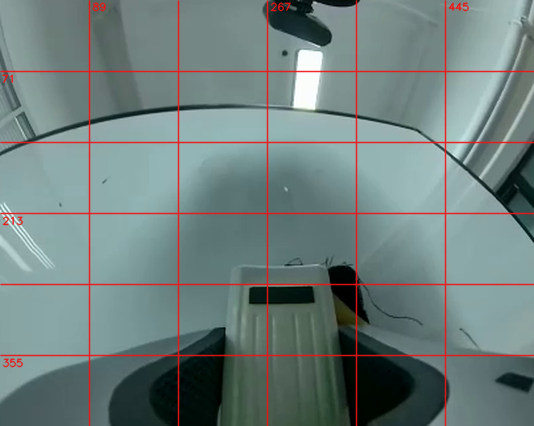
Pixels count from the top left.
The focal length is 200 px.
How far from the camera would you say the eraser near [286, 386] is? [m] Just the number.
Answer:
0.063
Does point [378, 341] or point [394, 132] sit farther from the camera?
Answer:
point [394, 132]
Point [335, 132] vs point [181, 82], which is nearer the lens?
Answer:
point [335, 132]
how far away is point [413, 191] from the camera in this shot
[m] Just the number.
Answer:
0.244
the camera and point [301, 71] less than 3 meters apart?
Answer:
Yes.
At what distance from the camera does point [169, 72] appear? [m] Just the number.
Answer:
1.316
